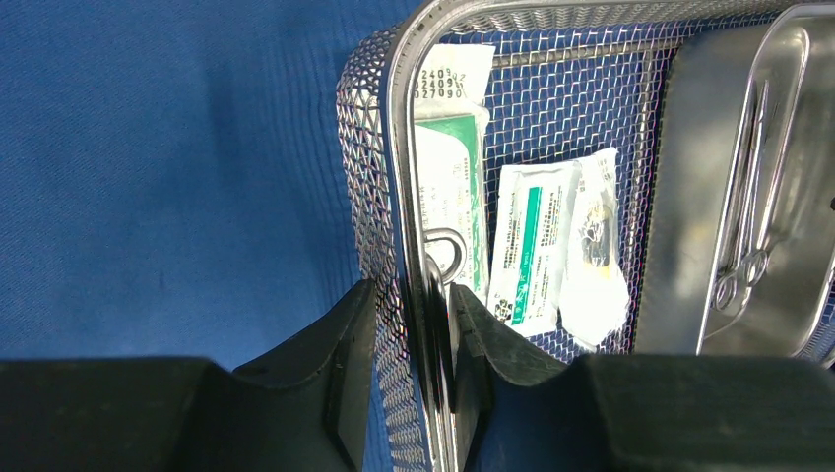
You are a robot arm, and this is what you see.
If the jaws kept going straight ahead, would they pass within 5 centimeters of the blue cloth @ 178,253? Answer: no
